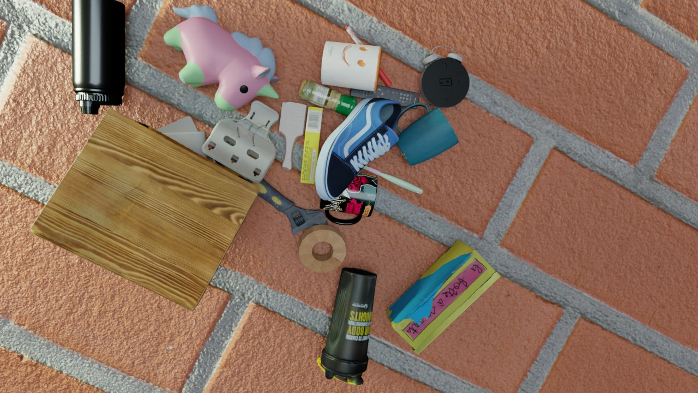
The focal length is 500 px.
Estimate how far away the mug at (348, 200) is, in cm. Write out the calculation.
Opposite edges: (324, 214), (377, 178)
True span across the view ≈ 12.5 cm
Span in pixels = √((377 − 324)² + (214 − 178)²) = 64 px
Depth = focal length × true span ÷ span in pixels = 500 × 12.5 ÷ 64 = 97.7 cm
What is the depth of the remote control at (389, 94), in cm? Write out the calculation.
Opposite edges: (350, 89), (418, 101)
True span across the view ≈ 13.6 cm
Span in pixels = √((418 − 350)² + (101 − 89)²) = 69 px
Depth = focal length × true span ÷ span in pixels = 500 × 13.6 ÷ 69 = 98.6 cm
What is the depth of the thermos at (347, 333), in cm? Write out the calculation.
Opposite edges: (366, 270), (338, 379)
True span across the view ≈ 22.5 cm
Span in pixels = √((366 − 338)² + (379 − 270)²) = 113 px
Depth = focal length × true span ÷ span in pixels = 500 × 22.5 ÷ 113 = 99.6 cm
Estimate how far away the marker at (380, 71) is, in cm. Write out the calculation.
Opposite edges: (345, 26), (390, 86)
True span across the view ≈ 14.7 cm
Span in pixels = √((390 − 345)² + (86 − 26)²) = 75 px
Depth = focal length × true span ÷ span in pixels = 500 × 14.7 ÷ 75 = 98.0 cm
